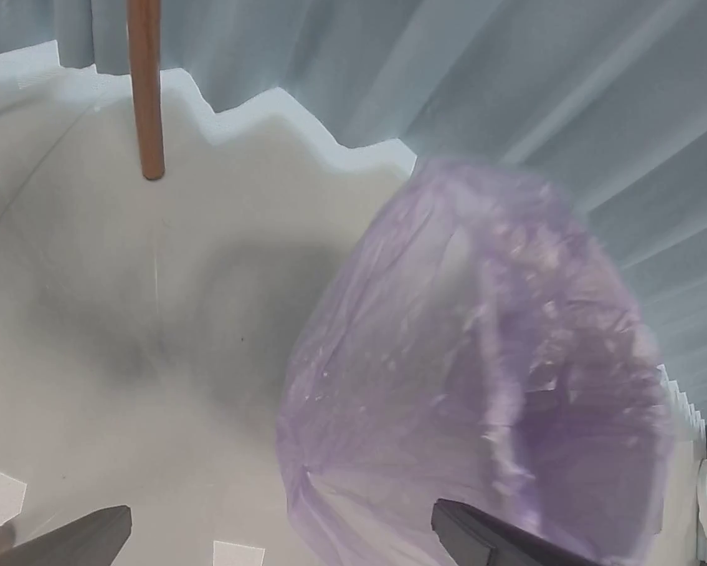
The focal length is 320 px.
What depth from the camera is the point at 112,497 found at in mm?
182

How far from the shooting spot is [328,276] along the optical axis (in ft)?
1.29

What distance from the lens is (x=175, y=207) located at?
0.34m

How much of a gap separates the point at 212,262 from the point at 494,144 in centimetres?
41.1

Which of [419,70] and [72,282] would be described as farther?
[419,70]

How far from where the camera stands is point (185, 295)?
30.0 centimetres

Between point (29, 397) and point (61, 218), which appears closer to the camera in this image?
point (29, 397)

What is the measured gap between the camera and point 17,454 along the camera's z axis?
0.15 metres

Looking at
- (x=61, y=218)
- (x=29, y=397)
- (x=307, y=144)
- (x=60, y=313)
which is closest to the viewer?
(x=29, y=397)

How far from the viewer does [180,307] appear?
292 millimetres

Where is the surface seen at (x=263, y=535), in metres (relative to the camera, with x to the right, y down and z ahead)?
(-0.072, 0.226, 0.227)

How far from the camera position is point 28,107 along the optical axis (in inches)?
11.93

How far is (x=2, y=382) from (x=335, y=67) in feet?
1.78

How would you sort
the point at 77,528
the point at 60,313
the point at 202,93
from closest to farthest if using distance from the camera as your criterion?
1. the point at 77,528
2. the point at 60,313
3. the point at 202,93

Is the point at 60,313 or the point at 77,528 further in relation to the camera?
the point at 60,313

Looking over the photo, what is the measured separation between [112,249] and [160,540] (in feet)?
0.96

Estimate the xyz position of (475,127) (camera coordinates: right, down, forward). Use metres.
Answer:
(0.181, -0.226, 0.459)

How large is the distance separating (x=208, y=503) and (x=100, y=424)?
0.12 metres

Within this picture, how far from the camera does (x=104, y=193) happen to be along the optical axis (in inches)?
12.02

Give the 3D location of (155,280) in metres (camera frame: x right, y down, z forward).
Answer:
(-0.200, -0.009, 0.291)

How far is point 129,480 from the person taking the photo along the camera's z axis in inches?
7.69

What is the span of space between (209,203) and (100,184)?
13.7 cm

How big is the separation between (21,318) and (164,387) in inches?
6.53
